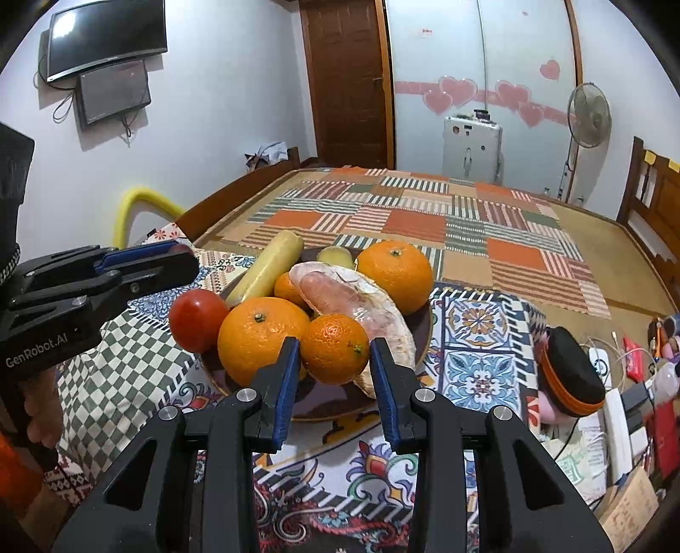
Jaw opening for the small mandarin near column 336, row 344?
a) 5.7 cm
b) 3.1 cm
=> b) 3.1 cm
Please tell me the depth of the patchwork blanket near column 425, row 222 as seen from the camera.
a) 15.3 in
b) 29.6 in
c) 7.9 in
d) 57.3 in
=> b) 29.6 in
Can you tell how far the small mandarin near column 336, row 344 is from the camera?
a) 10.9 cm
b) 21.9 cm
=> a) 10.9 cm
